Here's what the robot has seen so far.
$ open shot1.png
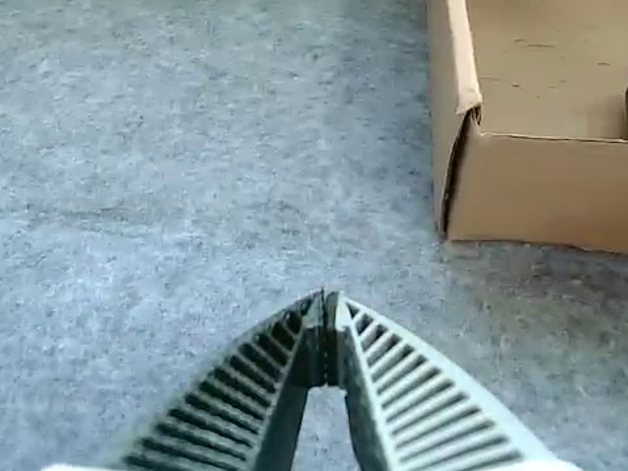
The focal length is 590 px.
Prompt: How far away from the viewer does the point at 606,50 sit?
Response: approx. 25.6cm

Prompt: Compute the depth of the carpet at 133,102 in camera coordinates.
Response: approx. 25.7cm

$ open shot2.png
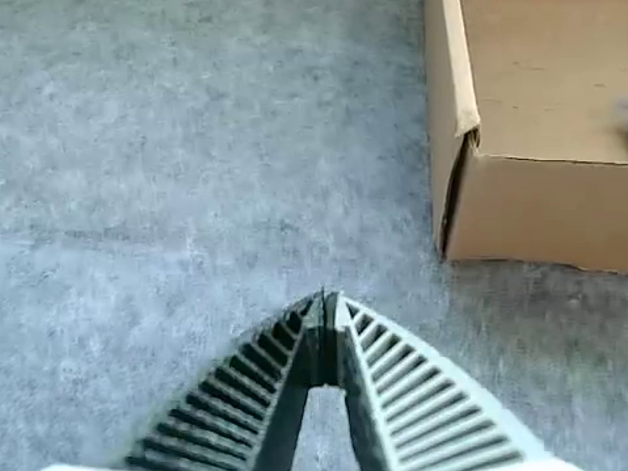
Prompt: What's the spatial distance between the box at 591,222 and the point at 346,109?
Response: approx. 11.9cm

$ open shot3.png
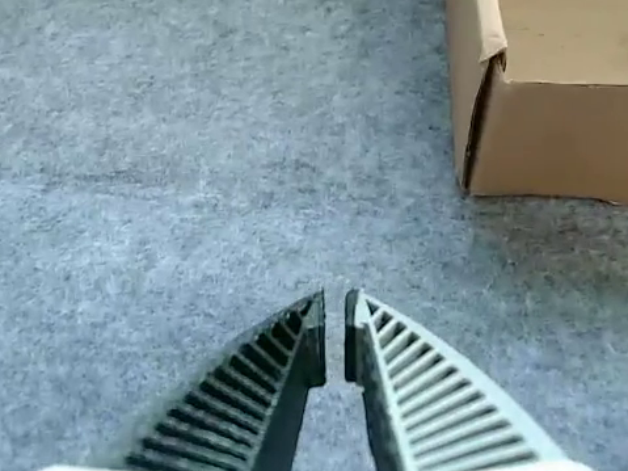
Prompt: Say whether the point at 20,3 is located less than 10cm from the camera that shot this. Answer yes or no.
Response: no

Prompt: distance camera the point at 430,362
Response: approx. 10.0cm

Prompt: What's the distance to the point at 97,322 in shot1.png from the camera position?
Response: approx. 20.0cm

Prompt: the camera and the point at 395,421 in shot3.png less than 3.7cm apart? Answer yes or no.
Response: no

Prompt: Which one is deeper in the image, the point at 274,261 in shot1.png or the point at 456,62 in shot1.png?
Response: the point at 274,261 in shot1.png

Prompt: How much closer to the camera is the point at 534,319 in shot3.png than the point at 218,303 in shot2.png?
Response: 2.9cm

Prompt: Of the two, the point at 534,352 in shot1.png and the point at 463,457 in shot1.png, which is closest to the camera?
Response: the point at 463,457 in shot1.png

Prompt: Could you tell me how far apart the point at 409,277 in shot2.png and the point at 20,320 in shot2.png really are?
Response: approx. 13.4cm

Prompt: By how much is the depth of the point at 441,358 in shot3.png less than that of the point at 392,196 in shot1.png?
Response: 12.0cm

